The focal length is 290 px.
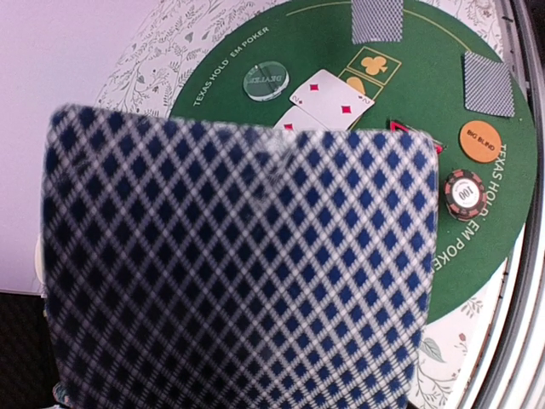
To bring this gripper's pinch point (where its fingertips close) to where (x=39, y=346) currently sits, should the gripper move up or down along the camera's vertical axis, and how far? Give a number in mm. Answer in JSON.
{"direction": "down", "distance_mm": 192}

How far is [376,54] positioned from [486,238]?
0.818ft

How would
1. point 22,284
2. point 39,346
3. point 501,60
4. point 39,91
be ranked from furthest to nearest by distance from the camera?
point 22,284 → point 39,91 → point 39,346 → point 501,60

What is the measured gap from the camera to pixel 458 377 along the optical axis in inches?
7.88

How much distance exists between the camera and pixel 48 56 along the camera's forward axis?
38.7cm

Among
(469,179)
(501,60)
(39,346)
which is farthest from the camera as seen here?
(39,346)

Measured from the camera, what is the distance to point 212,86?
0.391 metres

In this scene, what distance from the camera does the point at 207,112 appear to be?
380mm

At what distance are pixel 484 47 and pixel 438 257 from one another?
0.278 meters

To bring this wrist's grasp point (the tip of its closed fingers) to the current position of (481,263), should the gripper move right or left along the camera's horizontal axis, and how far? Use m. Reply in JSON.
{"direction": "right", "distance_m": 0.200}

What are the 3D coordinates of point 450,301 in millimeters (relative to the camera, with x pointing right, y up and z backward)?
(167, -94, -224)

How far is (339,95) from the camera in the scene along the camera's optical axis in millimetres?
314

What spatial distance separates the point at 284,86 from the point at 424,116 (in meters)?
0.171

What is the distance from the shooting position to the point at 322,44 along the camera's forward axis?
347 millimetres

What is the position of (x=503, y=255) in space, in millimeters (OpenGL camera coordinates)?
(224, -53, -214)

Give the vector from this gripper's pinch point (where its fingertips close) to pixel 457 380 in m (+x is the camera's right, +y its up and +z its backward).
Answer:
(0.178, -0.119, -0.106)

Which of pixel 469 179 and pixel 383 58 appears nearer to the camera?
pixel 469 179

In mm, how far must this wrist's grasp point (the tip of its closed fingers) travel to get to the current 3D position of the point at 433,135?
273

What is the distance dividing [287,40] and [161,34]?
296 mm

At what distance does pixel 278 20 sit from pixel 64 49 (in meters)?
0.409

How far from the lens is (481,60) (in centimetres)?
26.1

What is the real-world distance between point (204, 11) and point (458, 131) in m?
0.481

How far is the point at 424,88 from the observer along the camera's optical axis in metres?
0.284

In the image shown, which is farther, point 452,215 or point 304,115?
point 304,115

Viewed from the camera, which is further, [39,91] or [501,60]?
[39,91]

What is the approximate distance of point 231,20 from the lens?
0.429 metres

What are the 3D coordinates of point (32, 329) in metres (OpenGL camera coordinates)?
(-0.393, -0.213, -0.336)
